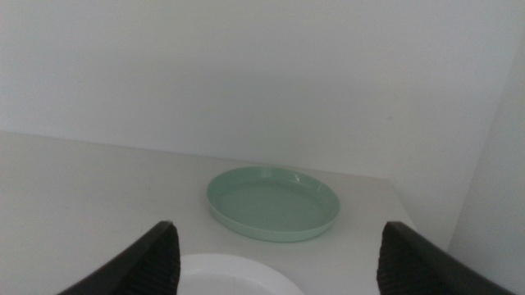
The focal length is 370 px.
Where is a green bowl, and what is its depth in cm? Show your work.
Position in the image: (272, 203)
Edge pixels: (208, 195), (337, 213)
Apparent span = √((337 − 208)² + (213 − 195)²) = 130 px
True span ≈ 18.0 cm
Distance = focal length × true span / apparent span = 370 × 18.0 / 130 = 51.2 cm
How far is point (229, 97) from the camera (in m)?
0.620
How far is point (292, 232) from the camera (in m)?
0.448
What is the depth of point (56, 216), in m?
0.451
